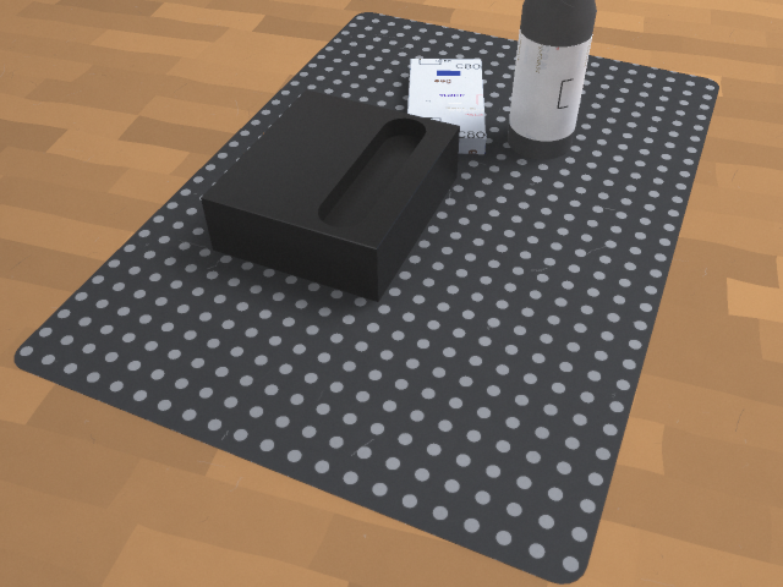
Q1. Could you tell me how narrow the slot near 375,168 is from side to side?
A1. 2.8 cm.

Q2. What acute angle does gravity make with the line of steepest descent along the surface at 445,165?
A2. 0°.

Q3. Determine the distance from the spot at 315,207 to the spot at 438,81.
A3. 19.5 cm.

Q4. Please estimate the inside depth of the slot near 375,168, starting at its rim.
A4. 1.2 cm.

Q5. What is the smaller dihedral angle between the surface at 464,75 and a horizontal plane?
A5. 0°.

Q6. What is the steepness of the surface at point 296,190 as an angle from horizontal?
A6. 0°.

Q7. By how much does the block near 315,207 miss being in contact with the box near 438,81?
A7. 1.2 cm.

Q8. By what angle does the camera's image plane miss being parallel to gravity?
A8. 46°.

